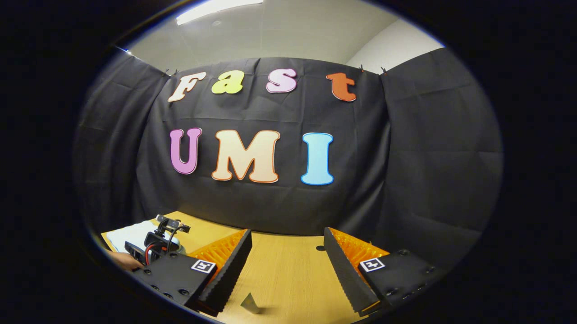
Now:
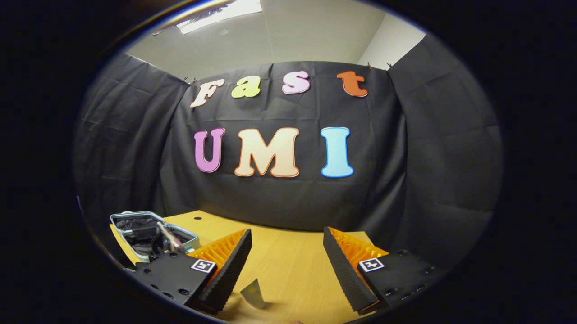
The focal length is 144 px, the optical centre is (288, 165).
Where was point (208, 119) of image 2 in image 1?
[186, 117]
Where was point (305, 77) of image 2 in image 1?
[293, 76]
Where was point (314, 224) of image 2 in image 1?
[293, 229]
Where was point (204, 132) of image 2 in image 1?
[181, 131]
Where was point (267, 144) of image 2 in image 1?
[246, 147]
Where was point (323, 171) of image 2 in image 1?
[303, 178]
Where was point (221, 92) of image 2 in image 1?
[201, 86]
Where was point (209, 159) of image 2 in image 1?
[185, 160]
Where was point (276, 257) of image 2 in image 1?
[259, 263]
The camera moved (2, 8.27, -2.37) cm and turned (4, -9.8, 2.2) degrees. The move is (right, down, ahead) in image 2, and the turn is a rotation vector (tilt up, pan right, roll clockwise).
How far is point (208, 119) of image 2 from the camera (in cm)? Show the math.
Same point in image 1: (186, 117)
Lens distortion: too large to triangulate
Depth ≈ 83.7 cm
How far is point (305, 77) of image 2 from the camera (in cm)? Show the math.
Same point in image 1: (293, 76)
Lens distortion: too large to triangulate
Depth ≈ 80.7 cm
